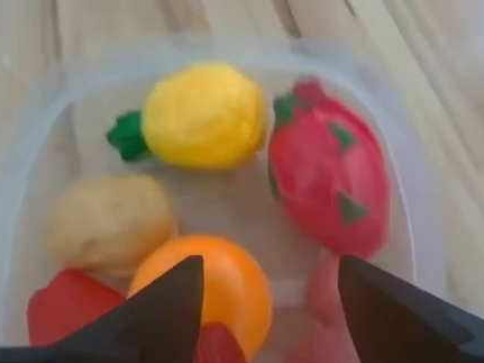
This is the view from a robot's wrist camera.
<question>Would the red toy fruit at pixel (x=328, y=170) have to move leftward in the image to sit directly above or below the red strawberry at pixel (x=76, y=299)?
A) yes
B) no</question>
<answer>A</answer>
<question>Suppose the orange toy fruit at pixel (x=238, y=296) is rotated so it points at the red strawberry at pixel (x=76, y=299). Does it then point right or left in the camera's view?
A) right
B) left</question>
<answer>B</answer>
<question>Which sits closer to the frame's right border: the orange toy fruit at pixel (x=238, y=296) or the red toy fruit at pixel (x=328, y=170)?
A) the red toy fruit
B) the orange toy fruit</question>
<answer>A</answer>
